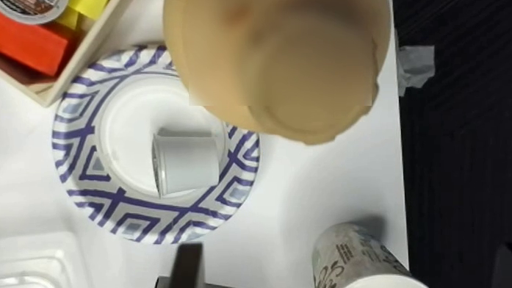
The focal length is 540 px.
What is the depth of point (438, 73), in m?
1.25
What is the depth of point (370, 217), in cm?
46.9
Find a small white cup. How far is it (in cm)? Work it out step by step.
Location: (190, 164)
Edge pixels: (153, 162), (220, 159)
Size in pixels = sqrt((220 - 153)^2 + (162 - 159)^2) = 67 px
Real size: about 4.9 cm
Distance from the camera = focal length * real size / size in pixels = 540 * 4.9 / 67 = 39.5 cm
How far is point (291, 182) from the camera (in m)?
0.45
